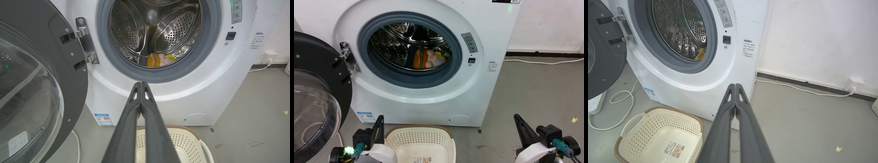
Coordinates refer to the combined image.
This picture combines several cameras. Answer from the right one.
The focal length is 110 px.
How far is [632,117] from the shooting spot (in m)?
0.64

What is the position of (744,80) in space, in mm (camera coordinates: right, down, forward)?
(40, 2, 362)

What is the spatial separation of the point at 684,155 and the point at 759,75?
749mm

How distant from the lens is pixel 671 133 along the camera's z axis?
0.57 meters

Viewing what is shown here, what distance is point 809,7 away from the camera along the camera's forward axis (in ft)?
1.93

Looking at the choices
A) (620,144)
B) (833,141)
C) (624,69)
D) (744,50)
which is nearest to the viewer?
(744,50)

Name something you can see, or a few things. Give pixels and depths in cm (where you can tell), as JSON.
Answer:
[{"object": "power strip", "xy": [594, 102]}, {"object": "white cable", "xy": [633, 101]}, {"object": "wall", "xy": [814, 40], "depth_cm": 67.4}]

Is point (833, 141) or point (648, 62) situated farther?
point (833, 141)

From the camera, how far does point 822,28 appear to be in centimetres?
62.6

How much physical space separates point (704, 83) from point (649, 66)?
284mm

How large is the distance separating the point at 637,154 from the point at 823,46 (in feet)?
3.76

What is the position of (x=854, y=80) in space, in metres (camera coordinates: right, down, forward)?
(0.841, 0.004, 0.721)

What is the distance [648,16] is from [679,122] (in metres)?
0.49

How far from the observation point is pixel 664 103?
66.7 cm

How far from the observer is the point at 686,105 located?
1.941ft

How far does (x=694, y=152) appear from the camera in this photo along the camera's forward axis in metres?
0.38

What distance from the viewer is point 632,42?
1.477 ft

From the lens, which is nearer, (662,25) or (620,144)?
(620,144)
